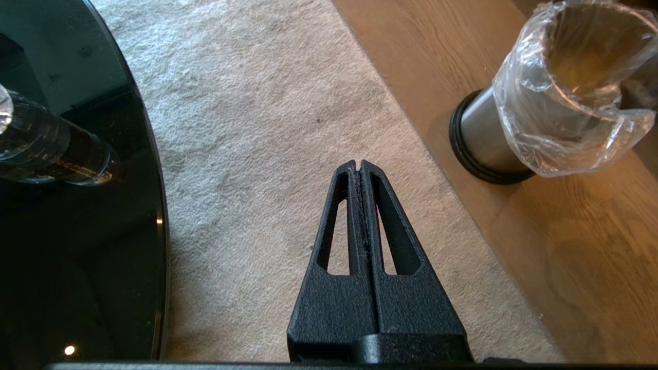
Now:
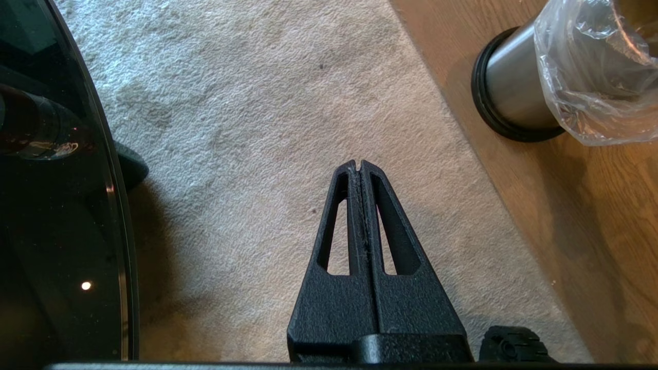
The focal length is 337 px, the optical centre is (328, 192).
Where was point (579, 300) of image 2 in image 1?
[567, 333]
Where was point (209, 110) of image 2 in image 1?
[219, 157]
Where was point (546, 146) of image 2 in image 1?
[520, 187]
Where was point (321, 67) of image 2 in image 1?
[318, 121]
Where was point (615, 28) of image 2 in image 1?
[550, 83]
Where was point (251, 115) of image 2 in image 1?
[255, 162]
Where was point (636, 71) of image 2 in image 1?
[571, 116]
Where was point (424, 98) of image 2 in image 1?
[408, 147]
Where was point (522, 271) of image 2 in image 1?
[509, 304]
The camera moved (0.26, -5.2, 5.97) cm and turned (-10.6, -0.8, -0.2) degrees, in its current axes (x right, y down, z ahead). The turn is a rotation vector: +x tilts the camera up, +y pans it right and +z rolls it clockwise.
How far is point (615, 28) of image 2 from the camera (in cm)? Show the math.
Match in image 1: (550, 83)
Lens distortion: small
Without the rotation = (550, 83) rotated by (10.6, 0.8, 0.2) degrees = (576, 8)
Parallax in x = 576 - 615 = -39 px
Pixels from centre = 576 - 328 = 248 px
Depth = (focal length * move right - pixels from centre * move ahead) / parallax = (337 * 0.26 - 248 * 5.97) / (-39) = (87.62 - 1480.56) / (-39) = -1392.94 / (-39) = 35.7 cm
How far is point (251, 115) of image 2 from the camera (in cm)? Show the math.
Match in image 1: (255, 162)
Lens distortion: small
Without the rotation = (255, 162) rotated by (10.6, 0.8, 0.2) degrees = (258, 97)
Parallax in y = 97 - 115 = -18 px
Pixels from centre = 97 - 192 = -95 px
Depth = (focal length * move down - pixels from centre * move ahead) / parallax = (337 * (-5.2) - (-95) * 5.97) / (-18) = (-1752.4 - (-567.15)) / (-18) = -1185.25 / (-18) = 65.8 cm
